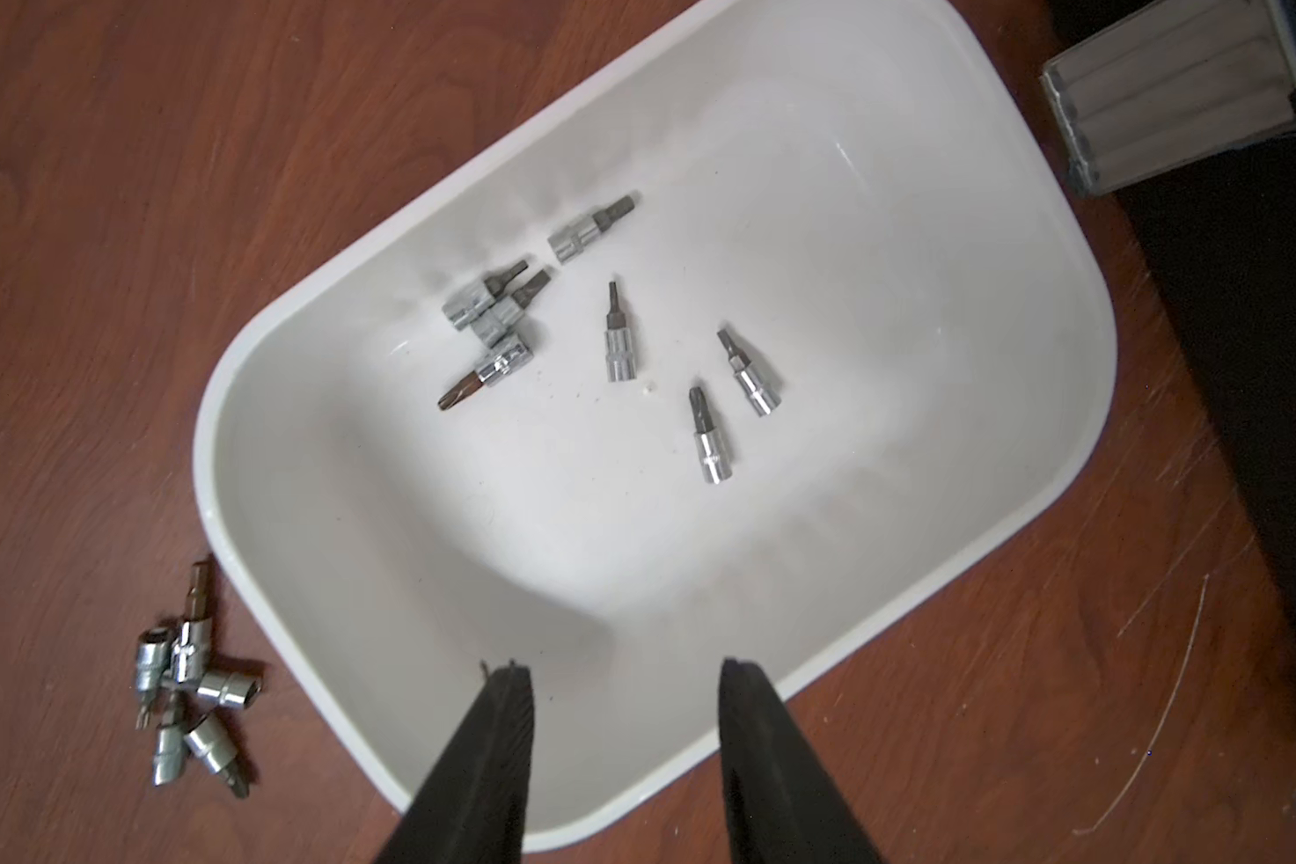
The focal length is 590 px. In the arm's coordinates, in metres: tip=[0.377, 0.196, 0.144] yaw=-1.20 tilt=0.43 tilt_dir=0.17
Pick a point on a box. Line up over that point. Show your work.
Box: pixel (208, 433)
Going straight down, the gripper lands at: (604, 493)
Gap right in the picture ≈ -0.109 m
Gap up in the picture ≈ 0.031 m
Picture right, in the arm's axes = (cos(yaw), sin(yaw)) = (cos(-1.20), sin(-1.20)) = (0.362, -0.932)
Picture up, in the arm's axes = (-sin(yaw), cos(yaw)) = (0.932, 0.362)
Move = gap right × picture right + gap up × picture up = -0.109 × (0.362, -0.932) + 0.031 × (0.932, 0.362) = (-0.011, 0.113) m
New position = tip + move = (0.377, 0.196) + (-0.011, 0.113) = (0.366, 0.309) m
Length of the move = √((-0.011)² + 0.113²) = 0.114 m
Already lined up (within 0.02 m)? 0.114 ≥ 0.02, so no
